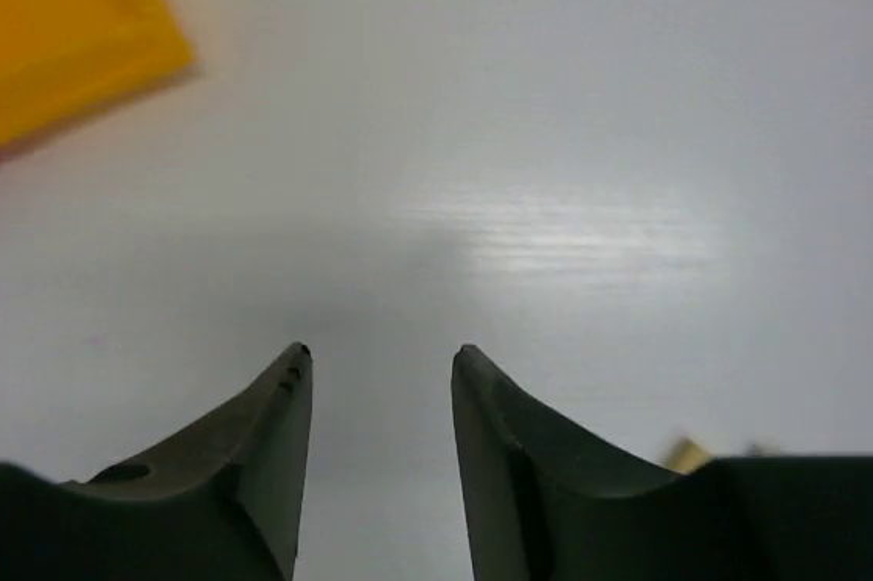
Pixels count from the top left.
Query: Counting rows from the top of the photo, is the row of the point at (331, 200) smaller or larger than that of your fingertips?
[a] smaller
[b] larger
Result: [a] smaller
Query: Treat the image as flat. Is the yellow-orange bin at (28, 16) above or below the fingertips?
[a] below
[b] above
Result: [b] above
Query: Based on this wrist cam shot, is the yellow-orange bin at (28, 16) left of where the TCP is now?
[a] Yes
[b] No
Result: [a] Yes
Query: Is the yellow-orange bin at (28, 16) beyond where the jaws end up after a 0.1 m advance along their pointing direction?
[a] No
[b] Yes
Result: [b] Yes
